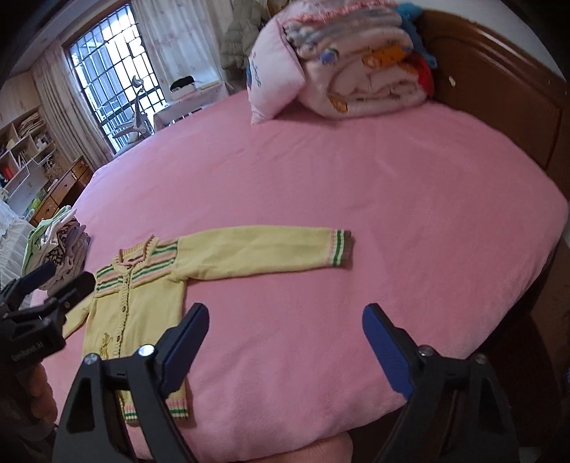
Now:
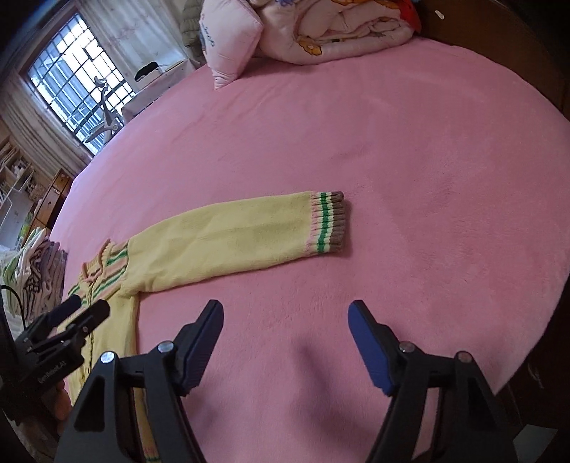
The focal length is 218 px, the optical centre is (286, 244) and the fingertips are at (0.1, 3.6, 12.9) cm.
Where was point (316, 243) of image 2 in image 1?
[332, 259]
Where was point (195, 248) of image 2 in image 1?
[246, 253]
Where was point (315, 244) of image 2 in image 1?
[332, 259]
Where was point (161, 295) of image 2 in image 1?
[212, 282]
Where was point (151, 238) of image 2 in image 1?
[202, 241]
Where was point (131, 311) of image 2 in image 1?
[180, 293]
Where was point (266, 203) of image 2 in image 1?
[300, 231]
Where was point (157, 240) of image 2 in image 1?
[208, 243]
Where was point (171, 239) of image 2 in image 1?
[223, 244]
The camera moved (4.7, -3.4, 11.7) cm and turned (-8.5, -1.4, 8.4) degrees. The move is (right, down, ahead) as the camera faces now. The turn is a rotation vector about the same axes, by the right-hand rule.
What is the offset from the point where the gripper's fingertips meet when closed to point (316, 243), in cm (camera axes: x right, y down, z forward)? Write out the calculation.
In image 1: (332, 259)
Lens distortion: small
Corrected for the turn = (332, 259) rotated by (8.5, 1.4, -8.4) degrees = (337, 219)
Parallax in y = 219 - 243 = -24 px
Pixels from centre = 219 - 244 = -25 px
Depth = (focal length · move down - pixels from centre · move ahead) / parallax = (218 · (-3.4) - (-25) · 11.7) / (-24) = (-741.2 - (-292.5)) / (-24) = -448.7 / (-24) = 18.7 cm
Right of the camera = (x - centre x) · depth / focal length = (316 - 286) · 18.7 / 218 = 2.6 cm
Down from the camera = (y - centre y) · depth / focal length = (243 - 244) · 18.7 / 218 = -0.1 cm
Offset = (right, down, depth) - fingertips = (2.6, -0.1, 18.7) - (0.1, 3.6, 12.9) = (2.5, -3.7, 5.8) cm
Between the fingers? no
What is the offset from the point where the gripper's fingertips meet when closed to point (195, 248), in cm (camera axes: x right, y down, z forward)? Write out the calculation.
In image 1: (246, 253)
Lens distortion: too large to triangulate
Estimated depth ≈ 24.1 cm
Right of the camera ≈ -10.7 cm
Down from the camera ≈ 0.4 cm
Offset = (right, down, depth) - fingertips = (-10.7, 0.4, 24.1) - (0.1, 3.6, 12.9) = (-10.8, -3.2, 11.2) cm
Between the fingers? no
